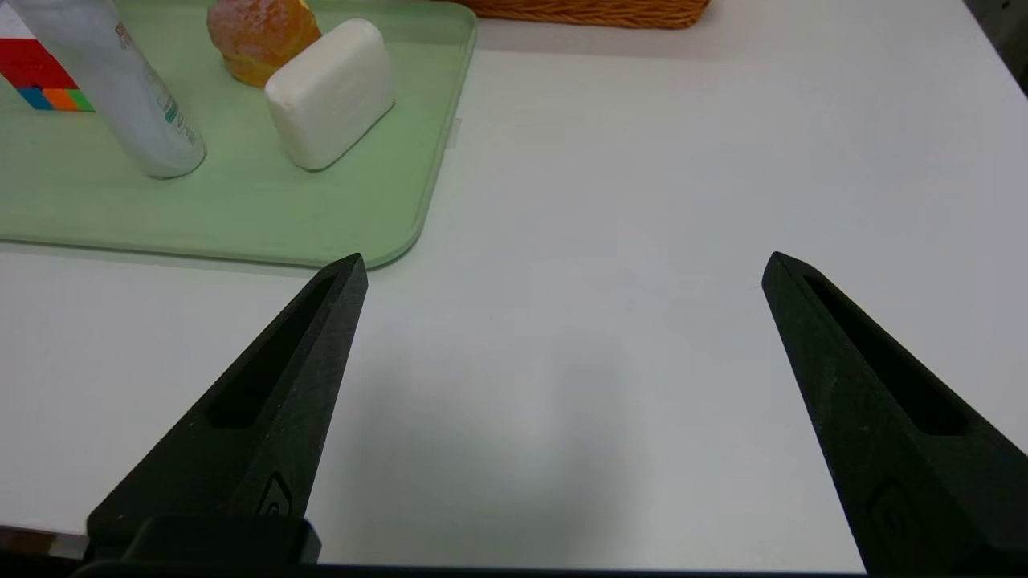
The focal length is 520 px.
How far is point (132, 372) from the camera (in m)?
0.263
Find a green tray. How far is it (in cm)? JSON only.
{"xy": [254, 209], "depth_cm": 32.0}
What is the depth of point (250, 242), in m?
0.305
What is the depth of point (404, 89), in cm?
38.1
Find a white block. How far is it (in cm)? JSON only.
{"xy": [330, 91], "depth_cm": 30.6}
